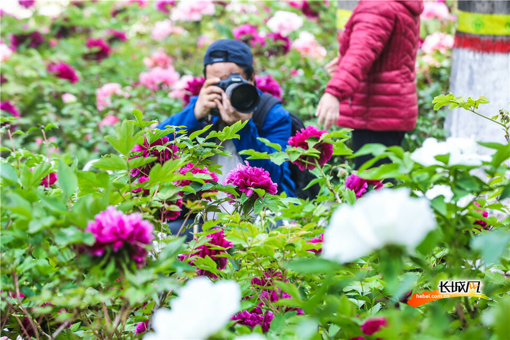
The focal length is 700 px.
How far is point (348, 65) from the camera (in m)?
2.57
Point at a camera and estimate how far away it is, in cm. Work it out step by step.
Pixel: (239, 94)
Endpoints: (217, 83), (257, 104)
Span in pixels = √((257 − 217)² + (104 − 83)²) = 45 px
Real span ≈ 15.8 cm
Distance from the camera = focal length × real span ÷ span in pixels = 700 × 15.8 ÷ 45 = 245.8 cm
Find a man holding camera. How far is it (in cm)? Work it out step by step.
Pixel: (234, 107)
Endpoints: (205, 52), (288, 195)
Span in pixels = √((288 − 205)² + (195 − 52)²) = 165 px
Real span ≈ 59.5 cm
Distance from the camera = focal length × real span ÷ span in pixels = 700 × 59.5 ÷ 165 = 252.4 cm
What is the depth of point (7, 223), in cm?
150.1
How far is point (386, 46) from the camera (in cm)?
267.1
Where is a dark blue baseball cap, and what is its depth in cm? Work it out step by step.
Pixel: (228, 52)
Endpoints: (205, 52), (253, 54)
Span in pixels = √((253 − 205)² + (54 − 52)²) = 48 px
Real span ≈ 17.4 cm
Distance from the camera = focal length × real span ÷ span in pixels = 700 × 17.4 ÷ 48 = 253.7 cm
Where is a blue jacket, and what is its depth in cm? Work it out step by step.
Pixel: (249, 139)
Endpoints: (180, 111), (288, 162)
Span in pixels = √((288 − 180)² + (162 − 111)²) = 119 px
Real span ≈ 43.3 cm
Distance from the camera = focal length × real span ÷ span in pixels = 700 × 43.3 ÷ 119 = 254.7 cm
